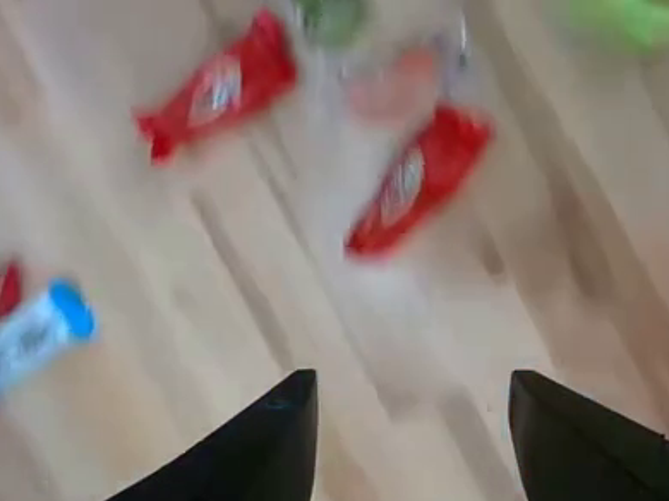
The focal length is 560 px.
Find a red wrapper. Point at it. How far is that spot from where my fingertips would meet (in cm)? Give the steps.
Where the fingertips would meet: at (428, 402), depth: about 10.9 cm
Red wrapper: at (237, 83), depth: about 26.3 cm
Ahead = object depth - fingertip depth = 26.3 - 10.9 = 15.4 cm
Right of the fingertips: about -7.5 cm
Down from the fingertips: about -12.4 cm
Straight-line distance = sqrt(ahead^2 + right^2 + down^2) = sqrt(15.4^2 + (-7.5)^2 + (-12.4)^2) = 21.1 cm
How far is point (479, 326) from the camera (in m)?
0.281
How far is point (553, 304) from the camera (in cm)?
27.2
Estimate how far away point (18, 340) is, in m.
0.321
